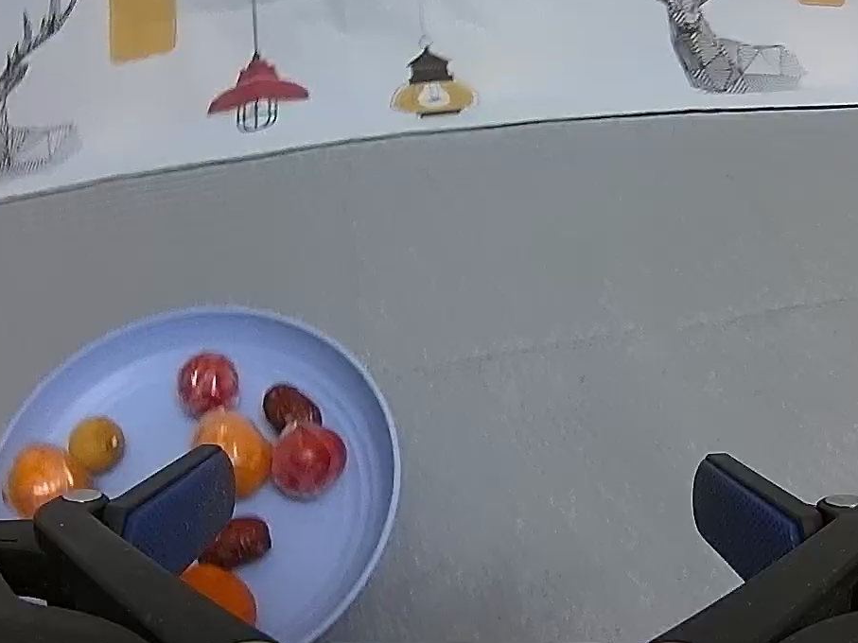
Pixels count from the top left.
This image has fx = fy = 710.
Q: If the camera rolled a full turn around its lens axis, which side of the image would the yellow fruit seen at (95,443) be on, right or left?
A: left
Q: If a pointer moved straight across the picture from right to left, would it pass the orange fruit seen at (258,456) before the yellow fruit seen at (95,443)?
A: yes
